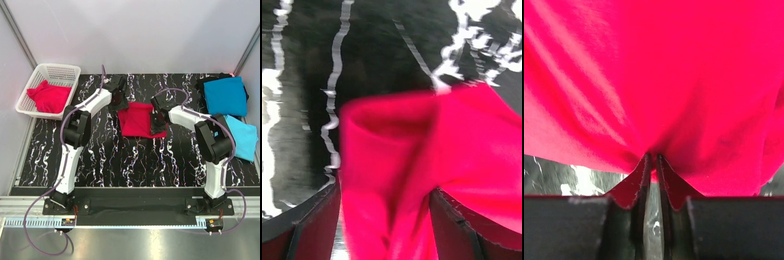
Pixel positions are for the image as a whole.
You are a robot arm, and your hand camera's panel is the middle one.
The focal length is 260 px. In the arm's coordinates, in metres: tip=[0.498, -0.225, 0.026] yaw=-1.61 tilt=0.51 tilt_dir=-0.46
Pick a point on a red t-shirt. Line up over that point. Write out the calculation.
Red t-shirt: at (490, 163)
Where the gripper would land: (383, 192)
Error right in the image ~ 0.064 m
Error up in the image ~ 0.016 m
Image right, in the arm's axes = (cos(yaw), sin(yaw)) = (cos(-1.61), sin(-1.61)) = (-0.039, -0.999)
Image up, in the arm's axes = (-sin(yaw), cos(yaw)) = (0.999, -0.039)
Move = error right * image right + error up * image up = 0.064 * (-0.039, -0.999) + 0.016 * (0.999, -0.039) = (0.013, -0.065) m
Target = tip + move = (0.498, -0.225) + (0.013, -0.065) = (0.511, -0.290) m
Distance to move = sqrt(0.013**2 + (-0.065)**2) = 0.066 m
Lined up already (within 0.02 m)? 0.066 >= 0.02, so no
